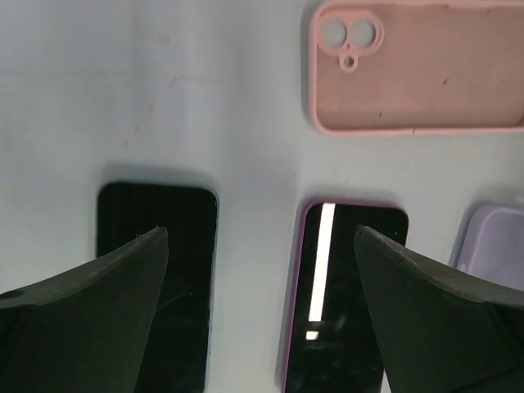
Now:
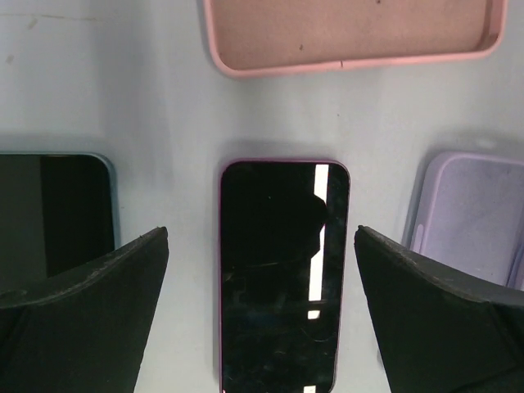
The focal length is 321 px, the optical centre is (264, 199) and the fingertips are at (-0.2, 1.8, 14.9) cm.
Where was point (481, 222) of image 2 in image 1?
[515, 265]
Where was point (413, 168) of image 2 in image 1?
[459, 216]
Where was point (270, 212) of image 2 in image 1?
[342, 244]
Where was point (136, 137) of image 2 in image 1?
[242, 177]
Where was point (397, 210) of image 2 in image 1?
[443, 250]
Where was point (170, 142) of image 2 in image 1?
[270, 183]
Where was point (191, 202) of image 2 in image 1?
[280, 232]
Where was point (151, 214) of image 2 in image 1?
[245, 239]
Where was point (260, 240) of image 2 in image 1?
[331, 267]
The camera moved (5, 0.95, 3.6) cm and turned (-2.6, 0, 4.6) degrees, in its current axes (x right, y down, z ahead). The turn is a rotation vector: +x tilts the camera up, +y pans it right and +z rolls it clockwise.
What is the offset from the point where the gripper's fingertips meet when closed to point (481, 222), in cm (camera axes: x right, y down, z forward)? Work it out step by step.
Same point in image 1: (515, 265)
Lens distortion: small
Corrected for the turn = (515, 265) rotated by (2.6, 0, -4.6) degrees = (517, 230)
Disparity in x = 517 - 481 = 36 px
Pixels from centre = 517 - 264 = 253 px
Depth = (focal length * move right - pixels from centre * move ahead) / disparity = (321 * 5 - 253 * 3.6) / 36 = (1605 - 910.8) / 36 = 694.2 / 36 = 19.3 cm
Right of the camera ~ 13.2 cm
Down from the camera ~ 1.4 cm
Offset = (right, down, depth) - fingertips = (13.2, 1.4, 19.3) - (-0.2, 1.8, 14.9) = (13.4, -0.4, 4.4) cm
Between the fingers? no
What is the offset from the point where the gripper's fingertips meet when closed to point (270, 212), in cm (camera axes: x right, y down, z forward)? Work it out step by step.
Same point in image 1: (342, 244)
Lens distortion: small
Corrected for the turn = (342, 244) rotated by (2.6, 0, -4.6) degrees = (344, 223)
Disparity in x = 344 - 270 = 74 px
Pixels from centre = 344 - 264 = 80 px
Depth = (focal length * move right - pixels from centre * move ahead) / disparity = (321 * 5 - 80 * 3.6) / 74 = (1605 - 288) / 74 = 1317 / 74 = 17.8 cm
Right of the camera = (x - centre x) * depth / focal length = (270 - 264) * 17.8 / 321 = 0.3 cm
Down from the camera = (y - centre y) * depth / focal length = (212 - 199) * 17.8 / 321 = 0.7 cm
Offset = (right, down, depth) - fingertips = (0.3, 0.7, 17.8) - (-0.2, 1.8, 14.9) = (0.5, -1.1, 2.9) cm
Between the fingers? no
